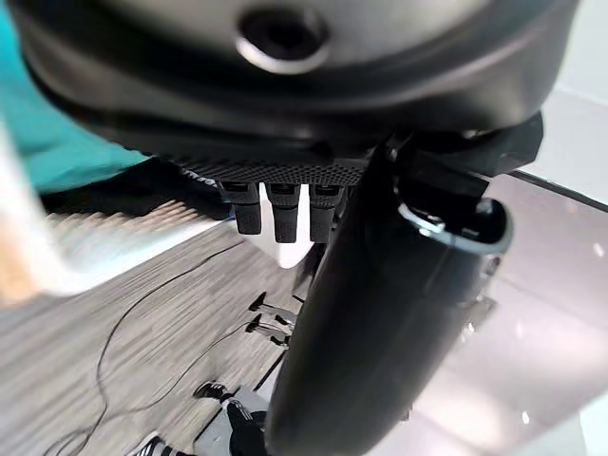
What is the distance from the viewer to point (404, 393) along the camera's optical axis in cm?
7.4

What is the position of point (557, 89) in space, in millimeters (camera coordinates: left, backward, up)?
(-251, -300, 155)

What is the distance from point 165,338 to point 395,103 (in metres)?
1.598

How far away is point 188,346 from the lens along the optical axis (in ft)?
5.219

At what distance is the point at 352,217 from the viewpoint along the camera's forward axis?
6.5 centimetres

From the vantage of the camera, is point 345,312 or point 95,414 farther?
point 95,414

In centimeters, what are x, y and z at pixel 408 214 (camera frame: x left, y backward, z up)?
(-1.8, -5.8, 0.5)

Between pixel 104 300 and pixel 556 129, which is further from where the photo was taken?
pixel 104 300

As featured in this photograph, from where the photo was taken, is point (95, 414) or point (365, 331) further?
point (95, 414)

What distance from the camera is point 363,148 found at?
0.063m

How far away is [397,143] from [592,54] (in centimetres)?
37.4

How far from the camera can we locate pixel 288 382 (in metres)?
0.086

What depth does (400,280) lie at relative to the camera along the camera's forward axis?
0.197 ft

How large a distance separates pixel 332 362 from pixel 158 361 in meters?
1.637

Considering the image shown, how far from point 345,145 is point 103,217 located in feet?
0.993

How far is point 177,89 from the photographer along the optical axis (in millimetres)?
50

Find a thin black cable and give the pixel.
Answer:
[118, 325]

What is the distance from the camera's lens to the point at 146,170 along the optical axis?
0.280 metres
